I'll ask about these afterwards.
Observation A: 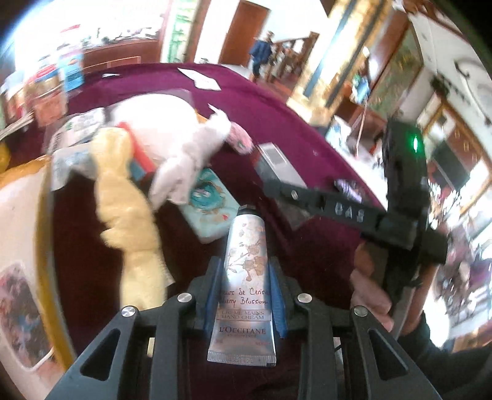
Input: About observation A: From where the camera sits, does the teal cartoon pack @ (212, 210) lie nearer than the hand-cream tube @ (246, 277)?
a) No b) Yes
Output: a
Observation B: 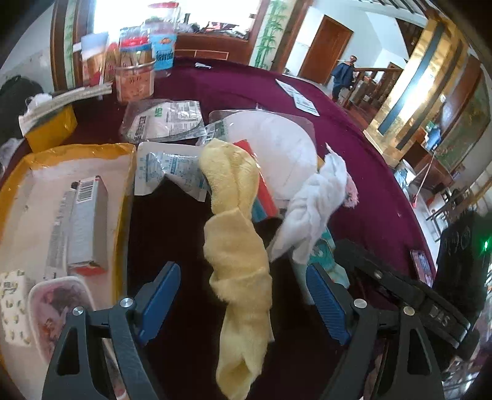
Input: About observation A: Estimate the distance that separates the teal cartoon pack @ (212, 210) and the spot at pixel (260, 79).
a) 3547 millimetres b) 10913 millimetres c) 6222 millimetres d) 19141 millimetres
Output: a
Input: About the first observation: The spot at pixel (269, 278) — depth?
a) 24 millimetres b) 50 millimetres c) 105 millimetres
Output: c
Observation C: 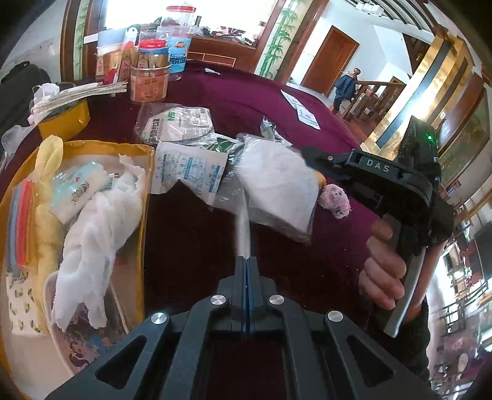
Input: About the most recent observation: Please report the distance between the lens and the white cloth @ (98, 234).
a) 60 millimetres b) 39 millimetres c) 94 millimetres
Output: c
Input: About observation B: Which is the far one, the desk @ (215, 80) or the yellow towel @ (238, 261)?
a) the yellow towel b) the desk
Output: b
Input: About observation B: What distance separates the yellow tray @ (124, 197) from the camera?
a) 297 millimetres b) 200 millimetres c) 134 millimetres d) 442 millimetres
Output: c
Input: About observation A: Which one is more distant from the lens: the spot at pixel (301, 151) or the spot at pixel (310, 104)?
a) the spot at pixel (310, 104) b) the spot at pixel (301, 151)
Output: a
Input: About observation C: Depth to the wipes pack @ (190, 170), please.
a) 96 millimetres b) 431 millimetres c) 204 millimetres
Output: c
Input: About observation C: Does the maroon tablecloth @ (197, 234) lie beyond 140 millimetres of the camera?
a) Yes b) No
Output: a
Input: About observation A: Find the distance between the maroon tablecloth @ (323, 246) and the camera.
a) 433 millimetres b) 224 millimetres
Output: b
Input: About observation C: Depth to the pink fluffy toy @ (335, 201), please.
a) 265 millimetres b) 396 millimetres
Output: a
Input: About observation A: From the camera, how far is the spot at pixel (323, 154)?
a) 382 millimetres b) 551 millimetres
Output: a
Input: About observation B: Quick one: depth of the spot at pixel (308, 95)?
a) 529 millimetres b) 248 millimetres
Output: a
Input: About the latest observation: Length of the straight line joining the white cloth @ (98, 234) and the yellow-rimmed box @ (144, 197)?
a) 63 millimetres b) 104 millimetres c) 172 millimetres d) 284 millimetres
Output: a
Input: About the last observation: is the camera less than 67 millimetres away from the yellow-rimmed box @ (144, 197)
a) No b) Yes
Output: a
